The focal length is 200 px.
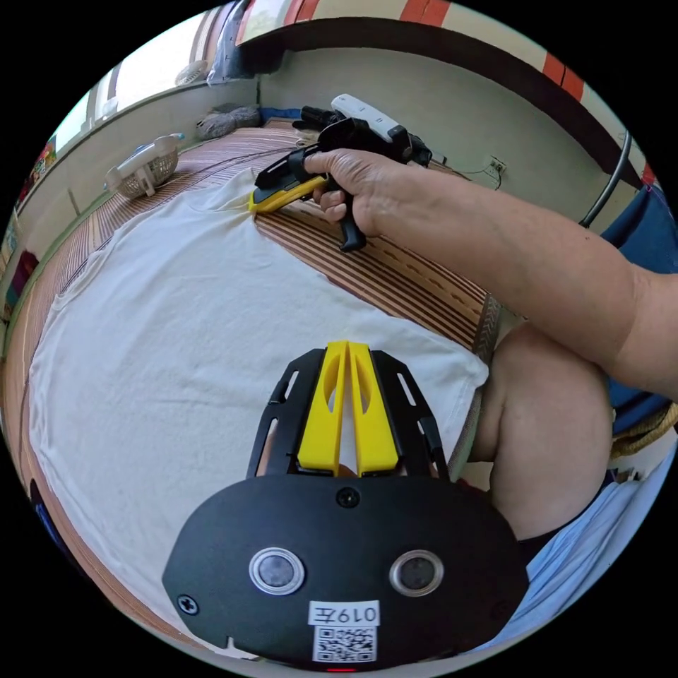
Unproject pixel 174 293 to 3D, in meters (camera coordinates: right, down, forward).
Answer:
(-0.252, -0.077, 0.230)

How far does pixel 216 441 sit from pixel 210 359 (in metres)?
0.099

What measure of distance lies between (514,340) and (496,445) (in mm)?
178

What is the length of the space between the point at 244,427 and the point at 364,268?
0.283m

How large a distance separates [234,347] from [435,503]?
249mm

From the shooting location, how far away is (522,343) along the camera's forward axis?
233 mm

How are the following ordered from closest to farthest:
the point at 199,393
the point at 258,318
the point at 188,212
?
the point at 199,393, the point at 258,318, the point at 188,212

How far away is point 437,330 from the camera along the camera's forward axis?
284 mm

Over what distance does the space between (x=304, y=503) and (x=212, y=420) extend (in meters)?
0.209

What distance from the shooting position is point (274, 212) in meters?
0.332

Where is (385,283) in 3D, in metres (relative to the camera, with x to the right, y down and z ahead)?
(0.068, -0.097, 0.302)

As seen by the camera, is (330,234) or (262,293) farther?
(330,234)

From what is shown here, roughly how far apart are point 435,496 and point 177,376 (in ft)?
0.918

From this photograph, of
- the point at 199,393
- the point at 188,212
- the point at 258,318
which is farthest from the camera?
the point at 188,212

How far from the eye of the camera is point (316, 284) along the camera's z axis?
0.904 ft

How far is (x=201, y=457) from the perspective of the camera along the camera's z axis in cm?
17.5

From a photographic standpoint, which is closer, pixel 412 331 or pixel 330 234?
pixel 412 331

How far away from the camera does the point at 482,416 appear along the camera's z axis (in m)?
0.271

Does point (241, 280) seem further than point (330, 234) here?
No

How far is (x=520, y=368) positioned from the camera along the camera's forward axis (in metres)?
0.228

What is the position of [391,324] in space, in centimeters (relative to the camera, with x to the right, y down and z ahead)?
(6.7, -2.8, 26.4)

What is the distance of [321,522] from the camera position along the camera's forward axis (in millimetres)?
40

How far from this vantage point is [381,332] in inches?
10.23
